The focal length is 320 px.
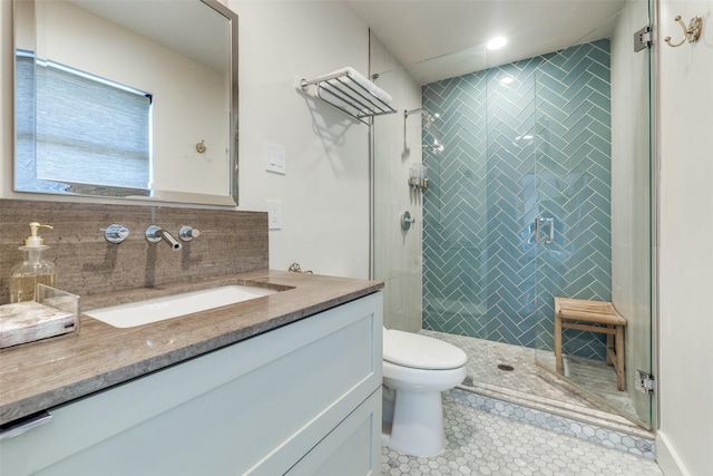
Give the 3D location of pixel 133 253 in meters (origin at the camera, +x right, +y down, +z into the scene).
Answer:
(-0.63, 0.04, 0.90)

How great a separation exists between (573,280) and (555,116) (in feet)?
4.14

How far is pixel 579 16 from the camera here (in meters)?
2.09

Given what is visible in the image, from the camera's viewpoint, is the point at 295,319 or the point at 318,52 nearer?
the point at 295,319

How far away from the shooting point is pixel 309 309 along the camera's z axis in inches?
27.8

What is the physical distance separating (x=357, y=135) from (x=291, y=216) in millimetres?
828

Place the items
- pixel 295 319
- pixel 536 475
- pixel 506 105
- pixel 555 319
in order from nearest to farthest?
pixel 295 319 → pixel 536 475 → pixel 555 319 → pixel 506 105

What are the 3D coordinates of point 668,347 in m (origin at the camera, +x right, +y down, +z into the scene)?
(1.31, 0.46, 1.33)

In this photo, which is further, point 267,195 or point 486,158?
point 486,158

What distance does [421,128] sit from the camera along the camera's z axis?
2631 millimetres

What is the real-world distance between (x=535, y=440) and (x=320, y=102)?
6.62ft

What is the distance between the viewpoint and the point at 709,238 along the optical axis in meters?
1.02

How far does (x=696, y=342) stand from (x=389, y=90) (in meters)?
2.10

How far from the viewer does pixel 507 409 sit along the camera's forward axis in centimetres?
174

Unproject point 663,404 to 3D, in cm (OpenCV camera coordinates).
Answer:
(133, 72, 138)

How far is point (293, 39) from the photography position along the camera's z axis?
1.52 m

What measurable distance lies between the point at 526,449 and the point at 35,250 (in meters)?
1.93

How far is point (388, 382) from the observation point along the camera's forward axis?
1.50 m

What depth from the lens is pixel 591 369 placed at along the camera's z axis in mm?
2131

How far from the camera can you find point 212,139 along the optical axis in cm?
115

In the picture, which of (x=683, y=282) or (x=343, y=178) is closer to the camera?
(x=683, y=282)

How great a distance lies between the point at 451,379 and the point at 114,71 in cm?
164

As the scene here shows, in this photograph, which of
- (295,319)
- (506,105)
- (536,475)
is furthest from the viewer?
(506,105)
